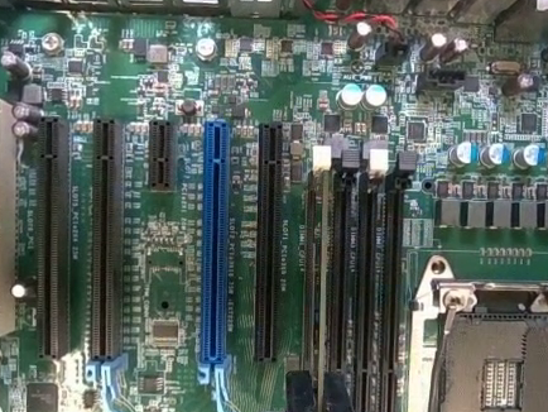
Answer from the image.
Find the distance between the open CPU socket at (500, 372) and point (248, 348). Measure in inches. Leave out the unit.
4.0
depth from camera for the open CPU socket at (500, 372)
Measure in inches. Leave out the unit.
7.7
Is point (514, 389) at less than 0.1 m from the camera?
No
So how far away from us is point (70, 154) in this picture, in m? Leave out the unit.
0.191
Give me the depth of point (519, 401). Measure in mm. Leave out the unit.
194
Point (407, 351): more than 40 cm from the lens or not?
No
